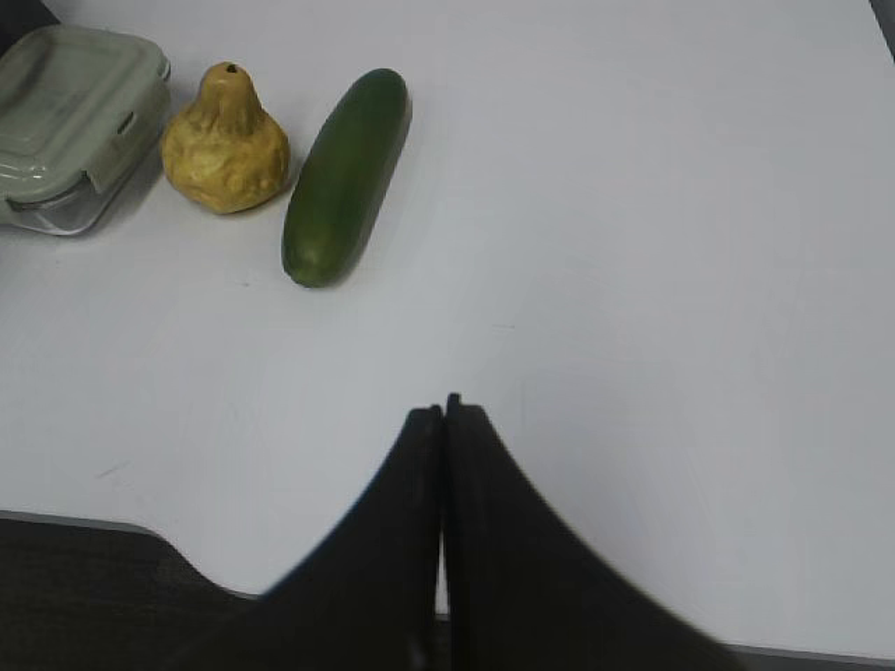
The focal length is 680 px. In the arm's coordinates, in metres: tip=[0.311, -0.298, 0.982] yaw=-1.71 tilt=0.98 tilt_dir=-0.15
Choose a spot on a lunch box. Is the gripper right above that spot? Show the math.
Lunch box: pixel (63, 119)
Spot straight below the gripper: (427, 628)
Offset right in the image ≈ -0.211 m
Offset up in the image ≈ 0.266 m
Image right, in the arm's axes = (cos(yaw), sin(yaw)) = (cos(-1.71), sin(-1.71)) = (-0.139, -0.990)
Image up, in the arm's axes = (-sin(yaw), cos(yaw)) = (0.990, -0.139)
Move = offset right * image right + offset up * image up = -0.211 * (-0.139, -0.990) + 0.266 * (0.990, -0.139) = (0.293, 0.172) m
Target = tip + move = (0.311, -0.298) + (0.293, 0.172) = (0.604, -0.126) m
Length of the move = sqrt(0.293^2 + 0.172^2) = 0.340 m
Lined up (within 0.02 m)? 0.340 >= 0.02, so no
